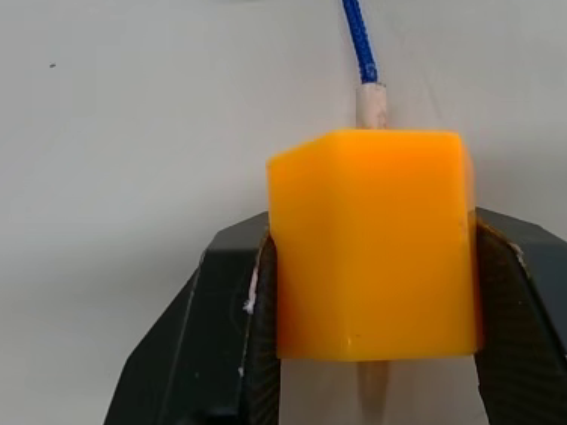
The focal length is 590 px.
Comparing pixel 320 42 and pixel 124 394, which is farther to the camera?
pixel 320 42

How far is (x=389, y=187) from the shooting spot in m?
0.08

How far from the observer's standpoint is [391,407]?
0.09 m

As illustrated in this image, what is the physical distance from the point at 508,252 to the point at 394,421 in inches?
1.34

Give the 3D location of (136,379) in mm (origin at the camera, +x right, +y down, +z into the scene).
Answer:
(-16, 18, 65)

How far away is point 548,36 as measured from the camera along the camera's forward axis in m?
0.11

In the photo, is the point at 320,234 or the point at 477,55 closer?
the point at 320,234

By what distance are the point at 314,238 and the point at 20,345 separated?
5.6cm

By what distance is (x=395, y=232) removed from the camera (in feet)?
0.25

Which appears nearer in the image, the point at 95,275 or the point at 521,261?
the point at 521,261

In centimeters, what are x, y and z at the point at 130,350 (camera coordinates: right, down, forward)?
(-2.5, 2.3, 10.1)

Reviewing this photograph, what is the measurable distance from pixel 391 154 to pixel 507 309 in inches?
0.97

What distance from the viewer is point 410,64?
10.7 centimetres

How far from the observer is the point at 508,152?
10.4cm

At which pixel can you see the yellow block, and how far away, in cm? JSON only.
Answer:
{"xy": [374, 258], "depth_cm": 7.6}

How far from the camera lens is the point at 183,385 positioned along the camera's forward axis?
62mm

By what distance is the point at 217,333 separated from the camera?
0.220 feet

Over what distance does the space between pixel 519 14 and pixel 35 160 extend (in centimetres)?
9.3
